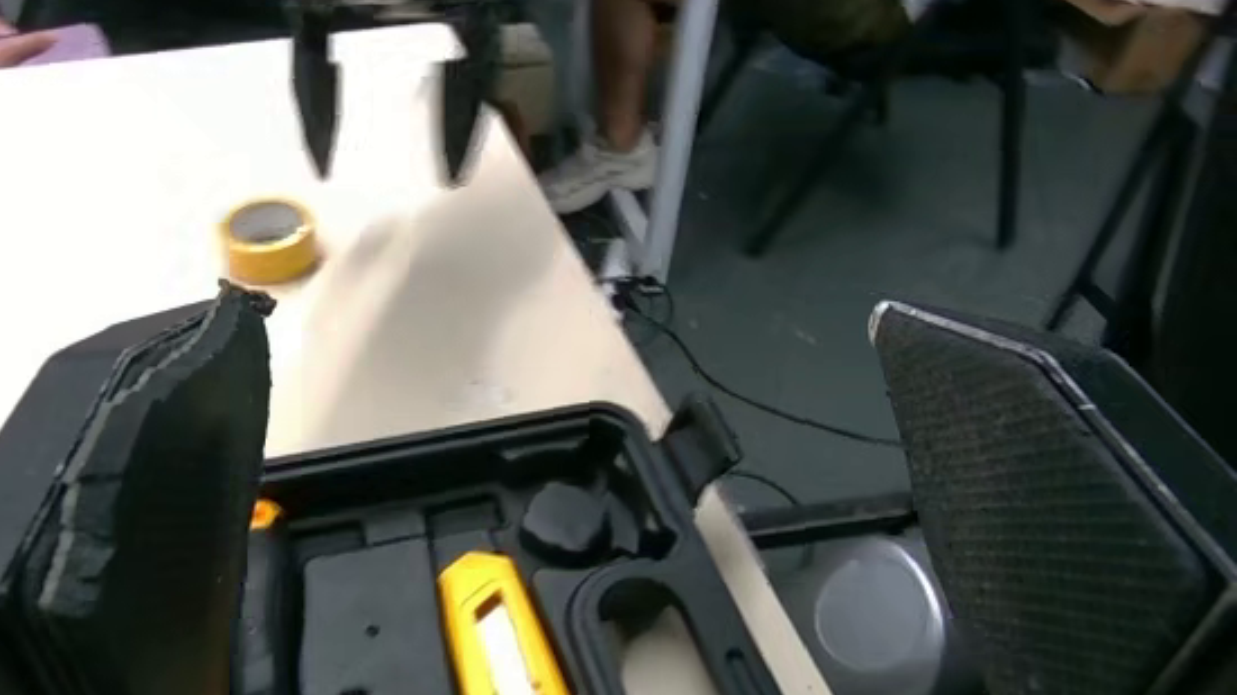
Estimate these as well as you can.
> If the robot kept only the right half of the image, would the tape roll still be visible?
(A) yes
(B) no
B
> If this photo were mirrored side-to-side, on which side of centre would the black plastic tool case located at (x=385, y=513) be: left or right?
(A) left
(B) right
B
